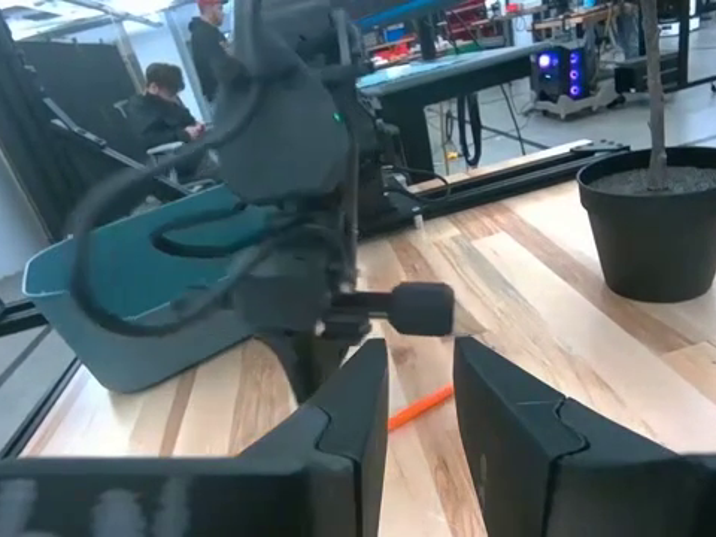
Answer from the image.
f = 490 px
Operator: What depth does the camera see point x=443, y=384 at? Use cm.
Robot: Looks like 36.1 cm.
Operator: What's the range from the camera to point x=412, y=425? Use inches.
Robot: Roughly 13.0 in.
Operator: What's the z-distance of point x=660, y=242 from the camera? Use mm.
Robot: Depth: 353 mm.
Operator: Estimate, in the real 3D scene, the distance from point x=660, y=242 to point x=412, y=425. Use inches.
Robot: Approximately 9.0 in.
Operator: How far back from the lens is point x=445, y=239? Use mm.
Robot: Depth: 595 mm.
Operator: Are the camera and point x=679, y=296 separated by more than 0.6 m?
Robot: no
